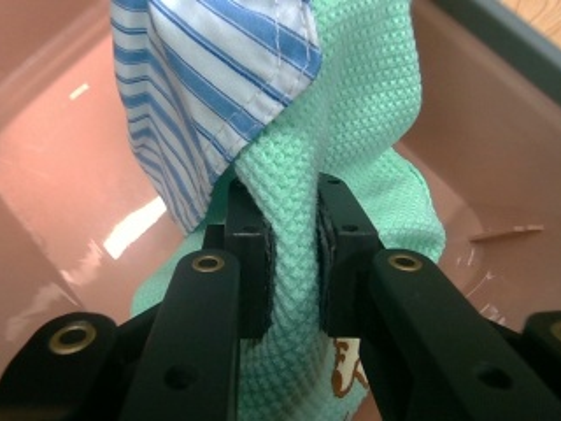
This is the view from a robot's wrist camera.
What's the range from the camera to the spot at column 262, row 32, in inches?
approximately 3.0 inches

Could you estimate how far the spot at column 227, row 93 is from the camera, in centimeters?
approximately 8.0 centimeters

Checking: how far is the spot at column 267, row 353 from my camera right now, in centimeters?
approximately 8.5 centimeters

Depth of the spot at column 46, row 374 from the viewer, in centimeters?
approximately 5.1 centimeters

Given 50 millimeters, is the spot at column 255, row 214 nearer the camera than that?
no

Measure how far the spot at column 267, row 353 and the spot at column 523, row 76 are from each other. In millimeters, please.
approximately 117 millimeters

